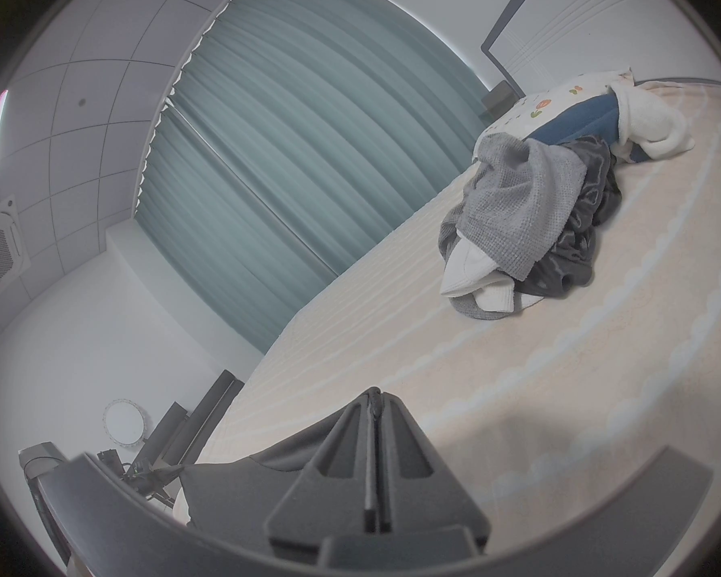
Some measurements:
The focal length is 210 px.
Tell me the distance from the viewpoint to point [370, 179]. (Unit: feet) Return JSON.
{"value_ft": 4.4}

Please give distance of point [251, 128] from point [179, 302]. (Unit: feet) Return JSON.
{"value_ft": 6.5}

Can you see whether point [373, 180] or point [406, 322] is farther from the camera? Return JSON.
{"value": "point [373, 180]"}

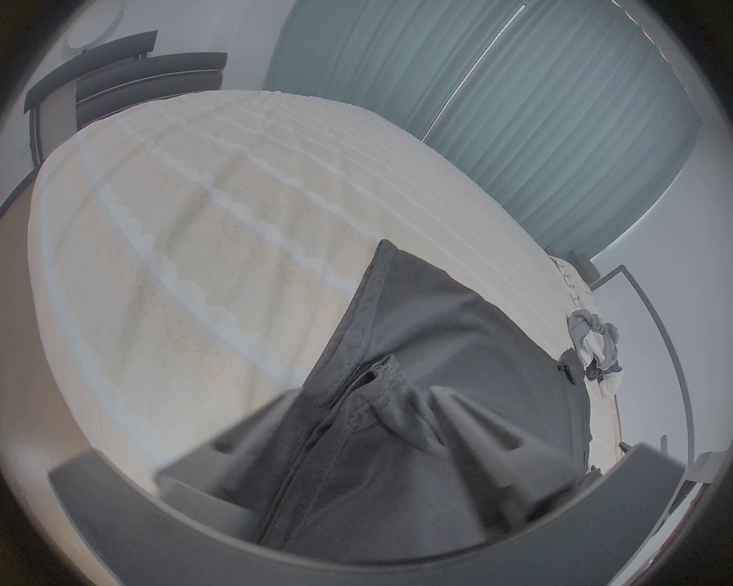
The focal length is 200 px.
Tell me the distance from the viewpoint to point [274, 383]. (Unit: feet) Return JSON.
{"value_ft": 0.3}

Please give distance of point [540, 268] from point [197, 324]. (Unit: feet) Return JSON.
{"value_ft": 3.1}

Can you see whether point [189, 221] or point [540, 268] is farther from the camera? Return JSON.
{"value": "point [540, 268]"}

